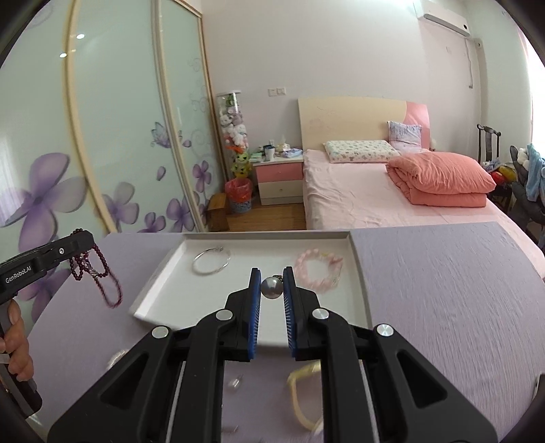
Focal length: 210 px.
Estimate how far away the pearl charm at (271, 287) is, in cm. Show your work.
True span: about 1.3 cm
Endpoints: (271, 276), (271, 299)
Span in pixels = 299 - 276 = 23 px
Distance = focal length * true span / span in pixels = 210 * 1.3 / 23 = 11.9 cm
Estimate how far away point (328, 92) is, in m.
1.79
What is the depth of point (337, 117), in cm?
186.3
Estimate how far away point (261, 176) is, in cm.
198.8
